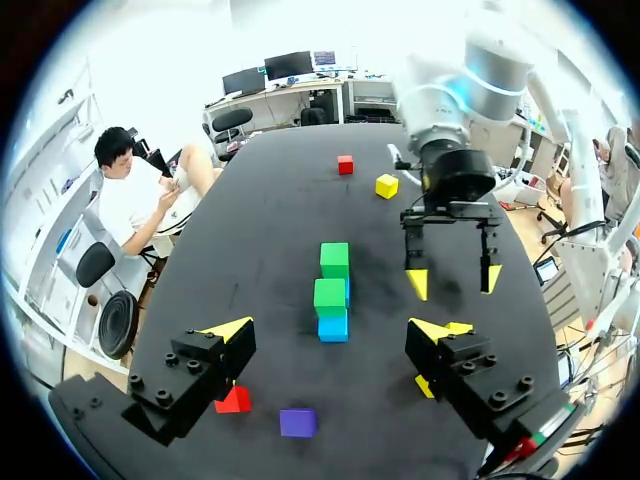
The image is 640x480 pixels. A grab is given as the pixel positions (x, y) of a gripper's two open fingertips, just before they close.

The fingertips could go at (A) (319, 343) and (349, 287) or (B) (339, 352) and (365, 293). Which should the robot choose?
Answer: A

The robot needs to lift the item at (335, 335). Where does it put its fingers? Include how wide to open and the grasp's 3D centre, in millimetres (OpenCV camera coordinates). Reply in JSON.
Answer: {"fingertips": [[309, 314], [357, 312]], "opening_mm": 53, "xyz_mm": [4, 74, 219]}

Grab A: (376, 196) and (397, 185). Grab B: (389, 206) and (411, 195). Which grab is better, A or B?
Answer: A

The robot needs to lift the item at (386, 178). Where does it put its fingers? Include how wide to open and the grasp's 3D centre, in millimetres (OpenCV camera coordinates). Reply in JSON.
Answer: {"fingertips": [[373, 183], [401, 197]], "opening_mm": 65, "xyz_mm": [108, -103, 377]}

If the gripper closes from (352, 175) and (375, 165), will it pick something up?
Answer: No

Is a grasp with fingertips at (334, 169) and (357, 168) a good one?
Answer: Yes

